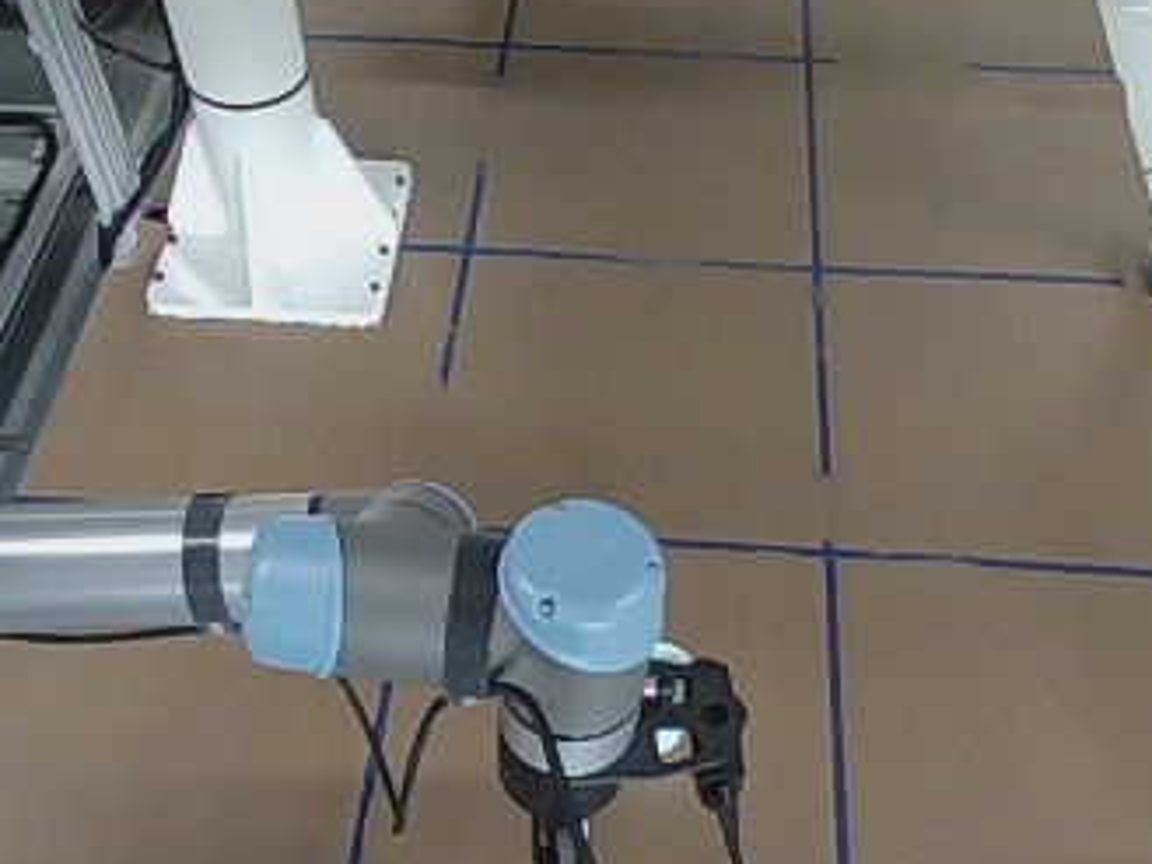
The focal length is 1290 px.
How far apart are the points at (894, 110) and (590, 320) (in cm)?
54.3
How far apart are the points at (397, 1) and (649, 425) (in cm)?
83.8
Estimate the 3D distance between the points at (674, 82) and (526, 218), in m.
0.33
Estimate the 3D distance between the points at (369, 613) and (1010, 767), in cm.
71.4
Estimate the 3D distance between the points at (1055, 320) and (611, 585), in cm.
104.0
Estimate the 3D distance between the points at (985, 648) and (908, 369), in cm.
35.3
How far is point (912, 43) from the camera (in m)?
1.72
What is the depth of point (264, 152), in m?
1.31
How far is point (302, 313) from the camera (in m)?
1.41
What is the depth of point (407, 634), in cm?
58.9
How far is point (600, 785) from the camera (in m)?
0.70
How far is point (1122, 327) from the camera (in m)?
1.41
